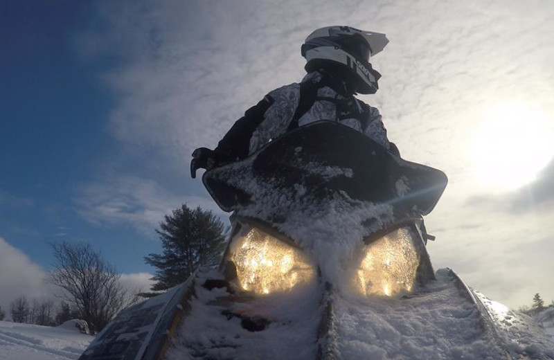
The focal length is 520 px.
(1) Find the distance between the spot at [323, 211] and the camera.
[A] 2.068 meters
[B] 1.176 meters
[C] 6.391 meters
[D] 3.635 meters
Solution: B
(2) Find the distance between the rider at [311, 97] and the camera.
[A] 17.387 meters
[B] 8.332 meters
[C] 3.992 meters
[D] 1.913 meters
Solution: D
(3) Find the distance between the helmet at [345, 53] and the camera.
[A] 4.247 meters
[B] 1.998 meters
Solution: B
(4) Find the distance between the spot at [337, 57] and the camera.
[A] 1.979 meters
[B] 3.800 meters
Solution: A
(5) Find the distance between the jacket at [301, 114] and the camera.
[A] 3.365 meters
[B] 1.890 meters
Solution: B
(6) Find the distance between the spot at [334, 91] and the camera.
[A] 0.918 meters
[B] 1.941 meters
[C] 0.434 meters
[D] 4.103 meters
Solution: B
